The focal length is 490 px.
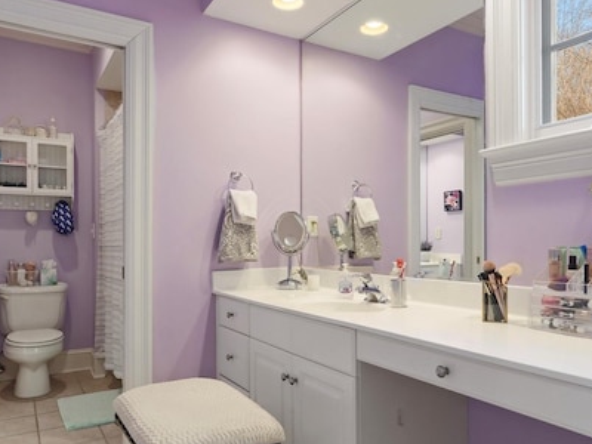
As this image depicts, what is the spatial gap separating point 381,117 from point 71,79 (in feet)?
9.42

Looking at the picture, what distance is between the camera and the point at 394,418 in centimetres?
162

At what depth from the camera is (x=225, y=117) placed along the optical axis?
8.85 feet

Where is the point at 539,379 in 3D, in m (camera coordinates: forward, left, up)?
(1.03, -0.53, -0.34)

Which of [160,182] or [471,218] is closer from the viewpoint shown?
[471,218]

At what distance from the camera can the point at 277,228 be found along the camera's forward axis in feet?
9.11

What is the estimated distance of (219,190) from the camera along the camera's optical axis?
2668 mm

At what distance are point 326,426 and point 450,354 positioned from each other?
0.66m

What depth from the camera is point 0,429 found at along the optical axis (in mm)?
2682

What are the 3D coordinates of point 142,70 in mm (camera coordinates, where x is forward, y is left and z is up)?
(2489, 757, 747)

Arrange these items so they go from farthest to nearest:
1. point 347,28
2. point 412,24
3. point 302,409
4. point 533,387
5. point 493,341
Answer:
point 347,28 > point 412,24 > point 302,409 > point 493,341 > point 533,387

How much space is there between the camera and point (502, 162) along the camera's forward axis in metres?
1.69

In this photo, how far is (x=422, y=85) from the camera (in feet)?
6.95

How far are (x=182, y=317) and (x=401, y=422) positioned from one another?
133cm

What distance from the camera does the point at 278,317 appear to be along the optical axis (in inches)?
79.1

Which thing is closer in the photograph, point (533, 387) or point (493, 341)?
point (533, 387)

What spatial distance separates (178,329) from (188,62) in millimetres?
1390

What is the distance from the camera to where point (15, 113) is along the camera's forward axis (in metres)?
3.85

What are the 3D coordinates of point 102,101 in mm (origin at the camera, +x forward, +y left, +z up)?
(4037, 1551, 964)

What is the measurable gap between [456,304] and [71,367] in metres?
3.27

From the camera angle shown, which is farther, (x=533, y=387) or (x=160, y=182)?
(x=160, y=182)

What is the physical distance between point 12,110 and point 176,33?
1.98 metres

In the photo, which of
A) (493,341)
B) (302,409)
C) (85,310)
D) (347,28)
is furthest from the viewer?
(85,310)
